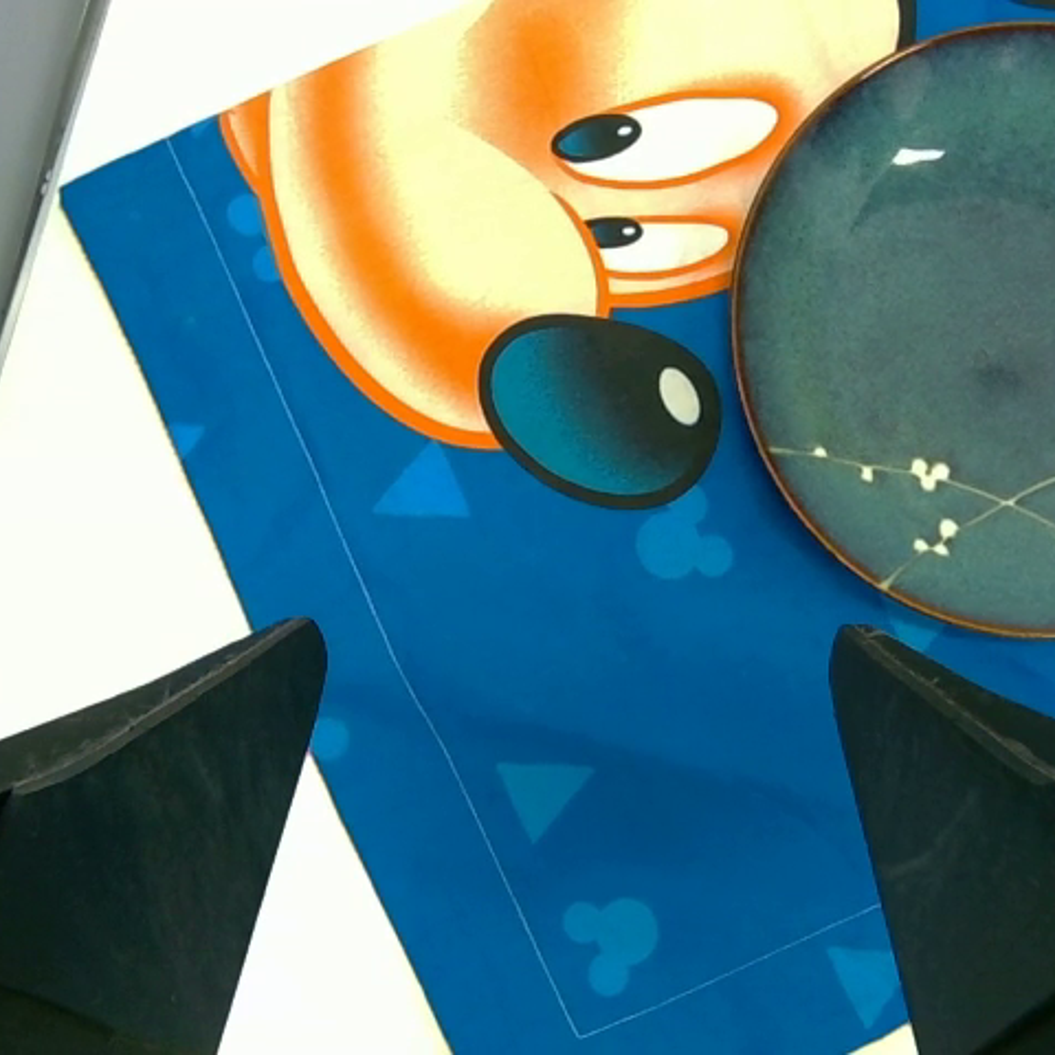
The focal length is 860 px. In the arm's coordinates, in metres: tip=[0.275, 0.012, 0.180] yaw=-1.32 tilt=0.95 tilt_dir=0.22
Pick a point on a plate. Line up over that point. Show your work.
Plate: pixel (1025, 330)
Spot straight below the gripper: (575, 619)
Error right in the picture ≈ 0.162 m
Error up in the picture ≈ 0.106 m
Picture right, in the arm's axes = (cos(yaw), sin(yaw)) = (cos(-1.32), sin(-1.32)) = (0.248, -0.969)
Picture up, in the arm's axes = (-sin(yaw), cos(yaw)) = (0.969, 0.248)
Move = error right * picture right + error up * picture up = 0.162 * (0.248, -0.969) + 0.106 * (0.969, 0.248) = (0.143, -0.131) m
Target = tip + move = (0.275, 0.012) + (0.143, -0.131) = (0.418, -0.119) m
Length of the move = sqrt(0.143^2 + (-0.131)^2) = 0.194 m
Lined up already (within 0.02 m)? 0.194 >= 0.02, so no
